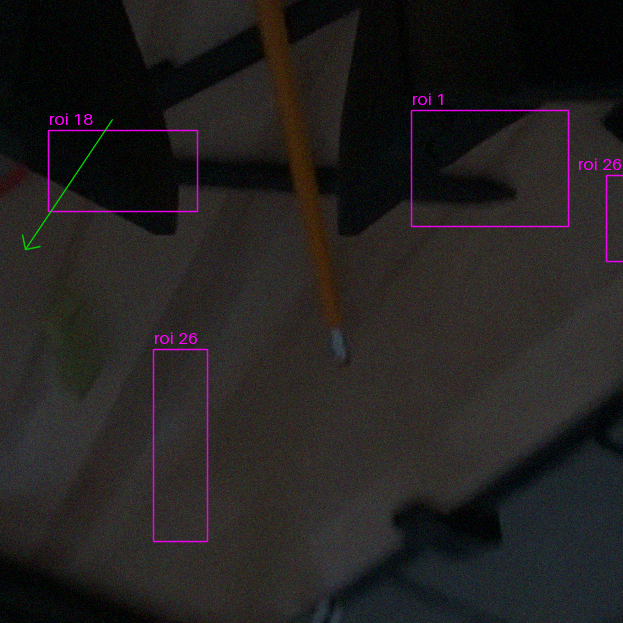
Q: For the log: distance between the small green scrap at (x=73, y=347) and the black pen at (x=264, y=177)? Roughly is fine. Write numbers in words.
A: Twelve centimetres.
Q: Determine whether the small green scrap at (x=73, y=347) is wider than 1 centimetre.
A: Yes.
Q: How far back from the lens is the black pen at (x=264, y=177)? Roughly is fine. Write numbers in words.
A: Twenty centimetres.
